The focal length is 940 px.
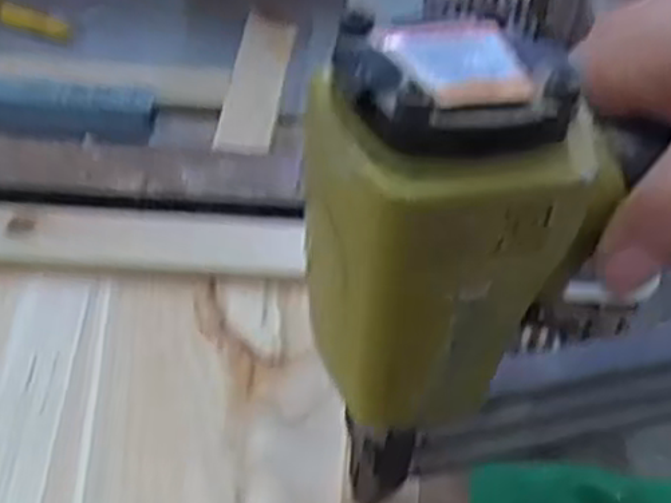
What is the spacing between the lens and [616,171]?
0.24m

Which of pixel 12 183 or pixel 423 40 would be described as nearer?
pixel 423 40

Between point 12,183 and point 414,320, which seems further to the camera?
point 12,183

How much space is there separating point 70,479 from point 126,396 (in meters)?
0.04

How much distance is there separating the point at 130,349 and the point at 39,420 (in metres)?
0.04

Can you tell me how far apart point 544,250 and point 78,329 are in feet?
0.71

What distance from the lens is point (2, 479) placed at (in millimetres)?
333

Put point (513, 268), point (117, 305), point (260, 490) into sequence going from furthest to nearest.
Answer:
point (117, 305)
point (260, 490)
point (513, 268)

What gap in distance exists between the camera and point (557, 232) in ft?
0.73

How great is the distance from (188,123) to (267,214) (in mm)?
83

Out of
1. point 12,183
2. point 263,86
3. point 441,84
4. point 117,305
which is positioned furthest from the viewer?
point 263,86

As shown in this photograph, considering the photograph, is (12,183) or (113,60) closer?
(12,183)

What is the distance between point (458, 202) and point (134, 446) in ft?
0.62

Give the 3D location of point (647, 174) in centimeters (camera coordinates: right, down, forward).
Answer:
(8.1, -2.0, 24.3)

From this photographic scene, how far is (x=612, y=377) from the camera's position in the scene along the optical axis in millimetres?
319

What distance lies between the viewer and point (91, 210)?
0.41m

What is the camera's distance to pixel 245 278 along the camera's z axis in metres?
0.40

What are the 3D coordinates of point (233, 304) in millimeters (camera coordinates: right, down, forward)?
(-43, 22, 395)

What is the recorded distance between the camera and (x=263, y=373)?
0.37 metres

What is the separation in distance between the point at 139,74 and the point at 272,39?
7.4cm

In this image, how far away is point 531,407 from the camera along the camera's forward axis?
311 mm

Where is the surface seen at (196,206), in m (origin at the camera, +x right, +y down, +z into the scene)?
(-0.063, -0.020, 0.426)

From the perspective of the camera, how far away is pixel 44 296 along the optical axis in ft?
1.28
